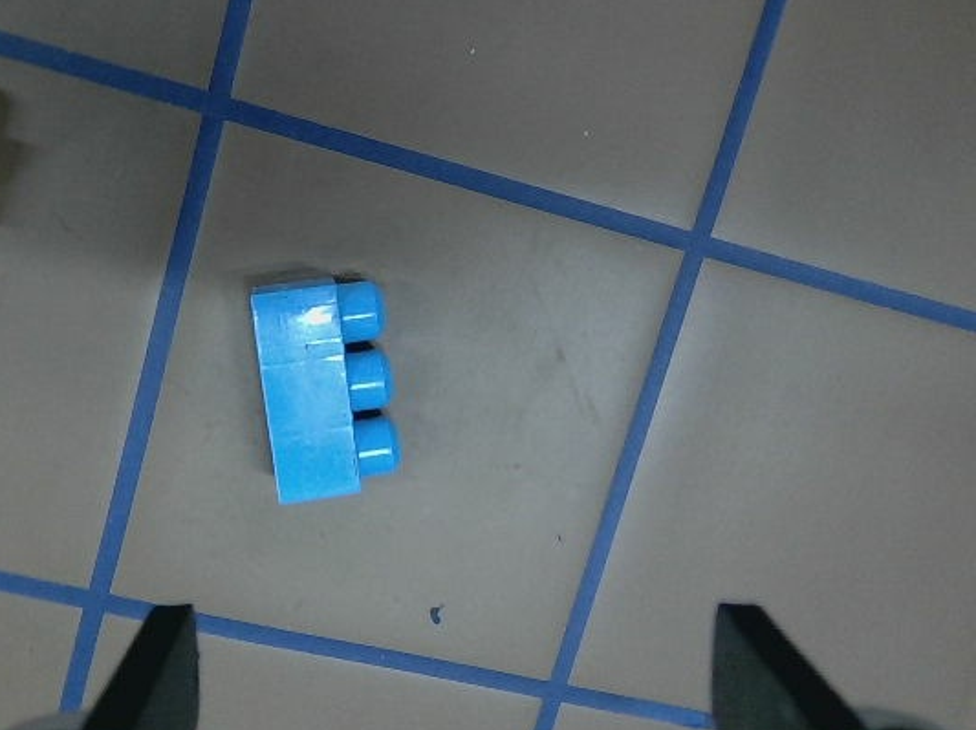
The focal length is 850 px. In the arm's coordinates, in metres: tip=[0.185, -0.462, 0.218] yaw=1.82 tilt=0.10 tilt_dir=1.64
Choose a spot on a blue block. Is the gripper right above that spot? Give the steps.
Blue block: pixel (319, 379)
Where the gripper would land: (379, 382)
Error right in the picture ~ -0.026 m
Error up in the picture ~ 0.004 m
Picture right, in the arm's axes = (cos(yaw), sin(yaw)) = (cos(1.82), sin(1.82)) = (-0.247, 0.969)
Picture up, in the arm's axes = (-sin(yaw), cos(yaw)) = (-0.969, -0.247)
Move = error right * picture right + error up * picture up = -0.026 * (-0.247, 0.969) + 0.004 * (-0.969, -0.247) = (0.003, -0.026) m
Goal = tip + move = (0.185, -0.462) + (0.003, -0.026) = (0.188, -0.488) m
Distance to move = sqrt(0.003**2 + (-0.026)**2) = 0.026 m
Lined up (within 0.02 m)? 0.026 >= 0.02, so no
